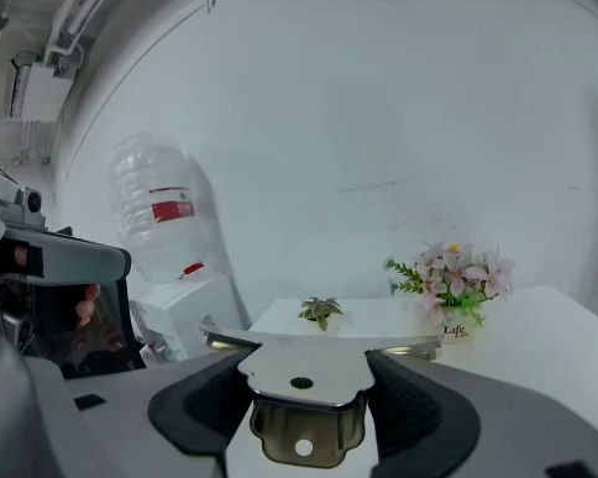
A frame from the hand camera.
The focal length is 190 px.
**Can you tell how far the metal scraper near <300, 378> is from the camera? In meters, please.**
0.077 m

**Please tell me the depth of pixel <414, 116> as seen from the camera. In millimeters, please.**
416 mm

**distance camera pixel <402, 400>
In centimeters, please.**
6.0 cm

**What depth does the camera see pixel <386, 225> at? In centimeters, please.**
49.2 cm

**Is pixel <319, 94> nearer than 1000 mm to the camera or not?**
yes

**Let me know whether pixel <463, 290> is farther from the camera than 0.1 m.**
yes

